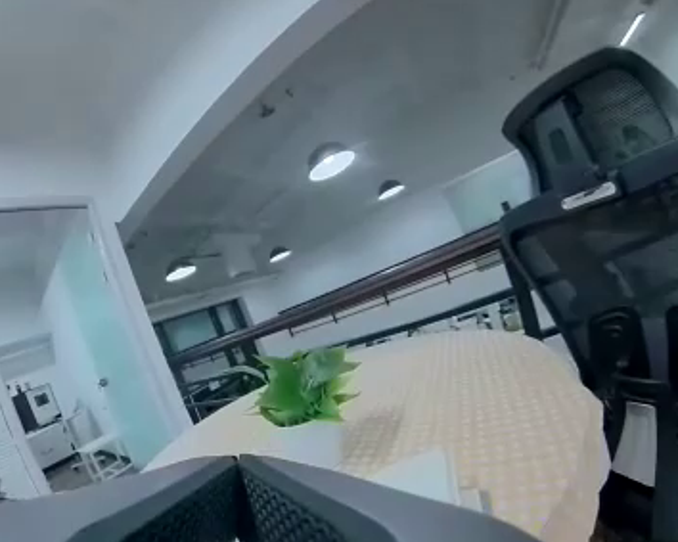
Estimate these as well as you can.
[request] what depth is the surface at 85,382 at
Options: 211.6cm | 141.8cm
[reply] 211.6cm
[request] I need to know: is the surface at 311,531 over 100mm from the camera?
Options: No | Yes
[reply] No
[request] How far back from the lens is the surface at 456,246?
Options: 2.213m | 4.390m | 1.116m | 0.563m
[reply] 1.116m
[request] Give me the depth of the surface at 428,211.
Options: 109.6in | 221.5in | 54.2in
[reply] 221.5in
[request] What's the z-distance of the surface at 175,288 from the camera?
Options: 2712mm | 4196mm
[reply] 4196mm
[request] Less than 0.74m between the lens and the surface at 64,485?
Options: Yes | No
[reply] No
